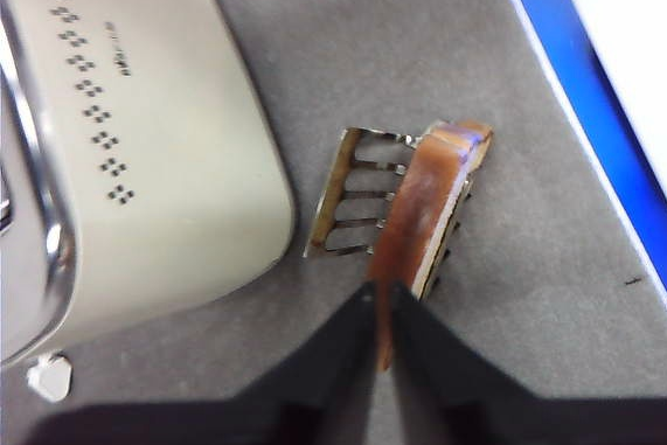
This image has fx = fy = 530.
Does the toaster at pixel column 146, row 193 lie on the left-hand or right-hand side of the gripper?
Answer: left
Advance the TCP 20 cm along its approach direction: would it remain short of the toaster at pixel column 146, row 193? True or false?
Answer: false
